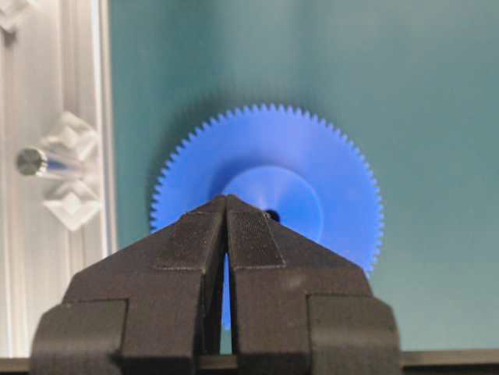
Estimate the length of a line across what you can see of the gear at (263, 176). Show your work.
True size ≈ 12.1 cm
Edge pixels: (171, 158), (379, 200)
Size in pixels = √((379 − 171)² + (200 − 158)²) = 212 px
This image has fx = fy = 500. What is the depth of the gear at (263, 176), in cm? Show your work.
Distance = focal length × true size ÷ size in pixels = 500 × 12.1 ÷ 212 = 28.5 cm
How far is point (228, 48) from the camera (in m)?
0.295
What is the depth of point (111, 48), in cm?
29.5
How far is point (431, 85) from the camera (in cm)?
29.8
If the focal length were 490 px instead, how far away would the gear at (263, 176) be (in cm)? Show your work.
Distance = focal length × true size ÷ size in pixels = 490 × 12.1 ÷ 212 = 28.0 cm
